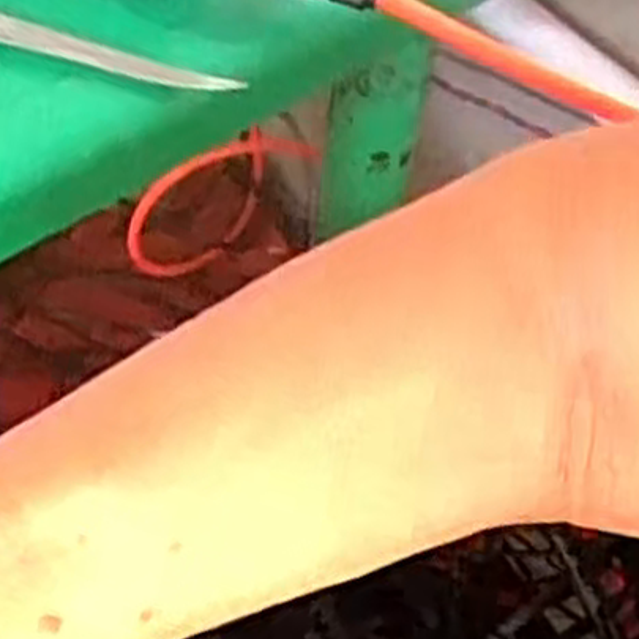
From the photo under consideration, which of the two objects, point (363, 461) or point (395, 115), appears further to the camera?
point (395, 115)

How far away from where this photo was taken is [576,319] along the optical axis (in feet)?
0.81

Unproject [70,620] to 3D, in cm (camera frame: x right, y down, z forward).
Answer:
(-5.1, 6.1, 24.0)

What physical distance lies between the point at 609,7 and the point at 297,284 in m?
0.45

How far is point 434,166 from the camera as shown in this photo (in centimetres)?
83.2

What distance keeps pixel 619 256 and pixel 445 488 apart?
0.209 feet

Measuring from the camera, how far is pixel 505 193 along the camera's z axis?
272mm

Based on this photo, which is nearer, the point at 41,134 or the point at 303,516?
the point at 303,516

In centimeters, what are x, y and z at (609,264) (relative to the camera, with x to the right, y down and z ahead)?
(5.8, -1.1, 24.4)

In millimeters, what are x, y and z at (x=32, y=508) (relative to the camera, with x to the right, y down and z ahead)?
(-57, 38, 233)

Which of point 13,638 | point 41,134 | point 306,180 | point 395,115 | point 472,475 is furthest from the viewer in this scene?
point 306,180

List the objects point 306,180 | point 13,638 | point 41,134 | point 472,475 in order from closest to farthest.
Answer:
point 13,638 → point 472,475 → point 41,134 → point 306,180

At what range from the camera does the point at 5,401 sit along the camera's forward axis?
856 millimetres

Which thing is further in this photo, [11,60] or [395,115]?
[395,115]

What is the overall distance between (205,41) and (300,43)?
1.58 inches

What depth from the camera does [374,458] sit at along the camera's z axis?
0.26 metres

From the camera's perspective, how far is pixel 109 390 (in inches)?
10.04

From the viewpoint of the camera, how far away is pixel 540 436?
0.862 feet

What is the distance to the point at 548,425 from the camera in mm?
261

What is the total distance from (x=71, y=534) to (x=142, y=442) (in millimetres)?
23

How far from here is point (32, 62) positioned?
0.45 metres

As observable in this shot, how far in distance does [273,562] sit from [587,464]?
0.07 meters
